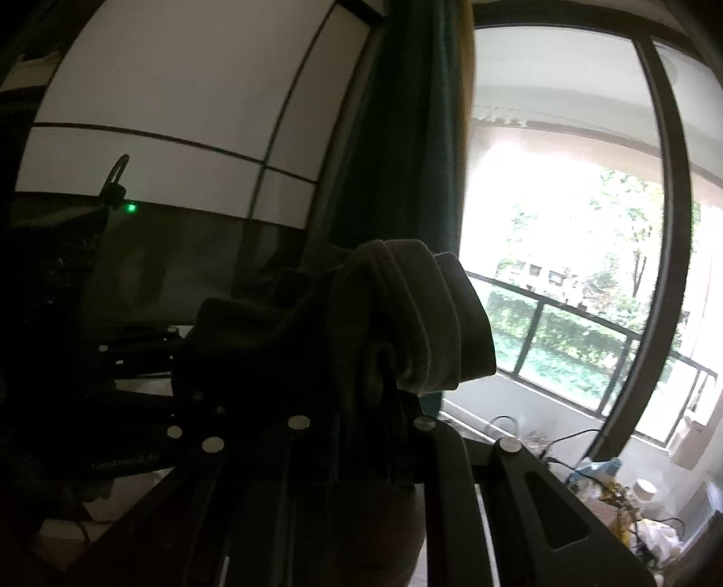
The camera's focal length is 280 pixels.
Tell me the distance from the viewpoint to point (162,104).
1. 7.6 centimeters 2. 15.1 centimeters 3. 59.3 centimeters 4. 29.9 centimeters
4
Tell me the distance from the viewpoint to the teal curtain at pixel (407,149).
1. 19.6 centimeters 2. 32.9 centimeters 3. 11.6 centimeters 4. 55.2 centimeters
4
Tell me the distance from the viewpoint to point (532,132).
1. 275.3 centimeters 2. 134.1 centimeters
2
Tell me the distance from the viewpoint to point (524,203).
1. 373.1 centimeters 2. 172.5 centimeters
2
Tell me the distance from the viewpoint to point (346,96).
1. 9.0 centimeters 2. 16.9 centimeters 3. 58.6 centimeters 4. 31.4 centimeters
3
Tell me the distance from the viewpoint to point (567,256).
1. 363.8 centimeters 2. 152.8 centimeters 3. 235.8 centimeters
2
